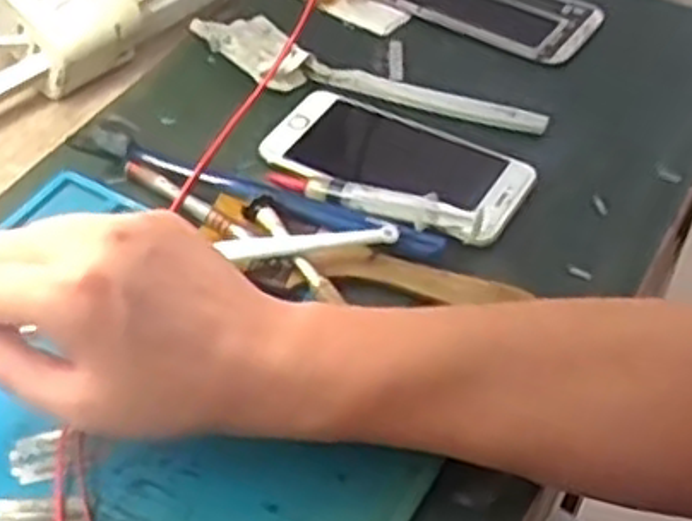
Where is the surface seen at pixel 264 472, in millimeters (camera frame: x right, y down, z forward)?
(-33, 85, 412)

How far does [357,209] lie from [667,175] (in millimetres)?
164

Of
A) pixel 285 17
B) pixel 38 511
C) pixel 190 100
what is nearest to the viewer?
pixel 38 511

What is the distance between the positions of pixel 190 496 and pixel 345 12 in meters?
0.354

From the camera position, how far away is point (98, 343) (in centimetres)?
35.7

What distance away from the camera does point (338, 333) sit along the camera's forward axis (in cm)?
39.5

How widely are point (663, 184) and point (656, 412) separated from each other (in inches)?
7.54

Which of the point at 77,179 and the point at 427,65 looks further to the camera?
the point at 427,65

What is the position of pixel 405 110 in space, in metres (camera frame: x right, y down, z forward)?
(0.033, -0.084, 0.581)

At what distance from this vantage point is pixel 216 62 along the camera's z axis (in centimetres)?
60.2

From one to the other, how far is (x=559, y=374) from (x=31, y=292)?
19.4cm

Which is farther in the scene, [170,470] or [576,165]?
[576,165]

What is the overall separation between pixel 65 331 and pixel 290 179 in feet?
0.668

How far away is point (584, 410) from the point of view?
387 millimetres

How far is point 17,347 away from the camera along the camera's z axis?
0.379m

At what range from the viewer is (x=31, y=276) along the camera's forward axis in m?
0.359

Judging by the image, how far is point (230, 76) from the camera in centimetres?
59.3

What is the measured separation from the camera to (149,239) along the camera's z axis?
1.225 feet

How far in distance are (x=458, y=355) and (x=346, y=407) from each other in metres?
0.046

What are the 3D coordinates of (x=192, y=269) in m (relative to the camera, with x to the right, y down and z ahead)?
(-0.057, 0.004, 0.379)

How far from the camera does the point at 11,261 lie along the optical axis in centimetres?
36.9

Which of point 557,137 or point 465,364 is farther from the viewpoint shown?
point 557,137

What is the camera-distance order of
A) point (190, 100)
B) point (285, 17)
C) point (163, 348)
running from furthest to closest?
point (285, 17) → point (190, 100) → point (163, 348)
